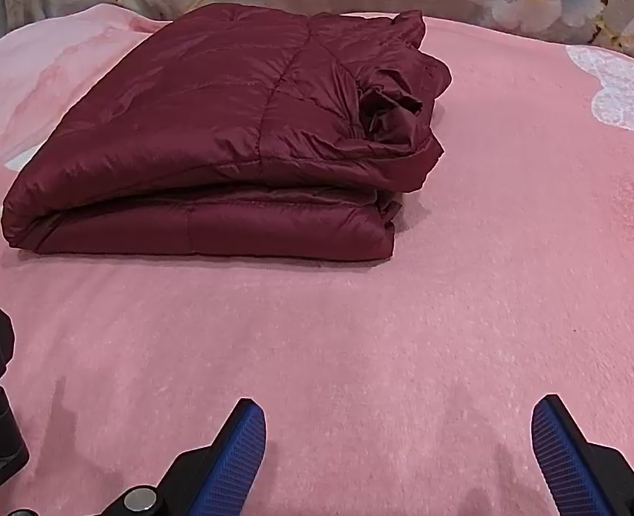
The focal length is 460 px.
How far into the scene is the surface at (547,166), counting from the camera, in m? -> Roughly 0.305m.
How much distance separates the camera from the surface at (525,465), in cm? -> Roughly 13.5cm.
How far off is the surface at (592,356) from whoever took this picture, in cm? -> Roughly 16.8cm.
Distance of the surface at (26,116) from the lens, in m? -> Roughly 0.505m.
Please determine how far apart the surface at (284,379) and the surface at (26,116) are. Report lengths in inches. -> Roughly 21.9in.
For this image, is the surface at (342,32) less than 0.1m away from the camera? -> No.
